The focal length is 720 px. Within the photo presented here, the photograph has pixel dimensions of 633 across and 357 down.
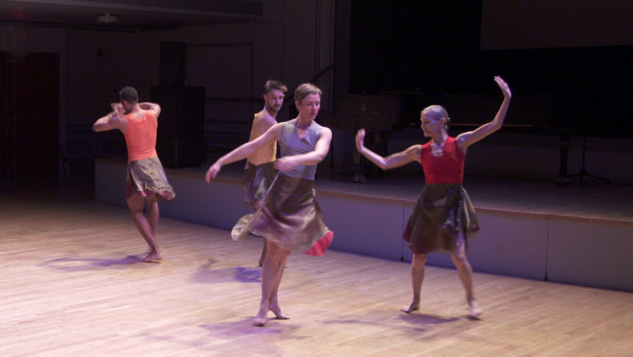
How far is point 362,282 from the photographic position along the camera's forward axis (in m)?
5.62

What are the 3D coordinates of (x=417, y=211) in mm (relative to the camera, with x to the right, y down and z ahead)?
(635, 206, 4547)

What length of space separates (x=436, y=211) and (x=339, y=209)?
8.37 feet

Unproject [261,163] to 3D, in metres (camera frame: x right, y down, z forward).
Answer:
(-0.42, -0.11, 5.47)

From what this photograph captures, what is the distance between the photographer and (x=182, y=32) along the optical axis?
12617mm

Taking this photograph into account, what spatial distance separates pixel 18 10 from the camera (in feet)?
31.9

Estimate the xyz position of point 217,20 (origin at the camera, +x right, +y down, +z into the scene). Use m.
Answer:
(-1.54, -2.45, 11.23)

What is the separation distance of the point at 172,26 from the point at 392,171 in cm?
532

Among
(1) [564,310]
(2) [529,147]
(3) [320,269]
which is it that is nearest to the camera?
(1) [564,310]

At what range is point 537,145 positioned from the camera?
938 cm

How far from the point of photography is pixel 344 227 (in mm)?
6891

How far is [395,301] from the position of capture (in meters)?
5.02

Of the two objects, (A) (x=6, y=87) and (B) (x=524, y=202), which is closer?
(B) (x=524, y=202)

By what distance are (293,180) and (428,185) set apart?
3.05 feet

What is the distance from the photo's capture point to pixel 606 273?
18.2 feet

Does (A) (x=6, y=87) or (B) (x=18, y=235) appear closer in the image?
(B) (x=18, y=235)

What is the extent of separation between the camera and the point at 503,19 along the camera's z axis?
404 inches

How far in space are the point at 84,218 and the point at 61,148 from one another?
4.20 metres

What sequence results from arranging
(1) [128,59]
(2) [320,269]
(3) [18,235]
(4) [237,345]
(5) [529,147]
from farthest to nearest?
1. (1) [128,59]
2. (5) [529,147]
3. (3) [18,235]
4. (2) [320,269]
5. (4) [237,345]

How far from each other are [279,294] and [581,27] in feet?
20.9

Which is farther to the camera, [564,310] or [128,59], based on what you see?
[128,59]

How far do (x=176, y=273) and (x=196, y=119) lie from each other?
13.1 feet

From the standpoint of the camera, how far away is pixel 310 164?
12.5 ft
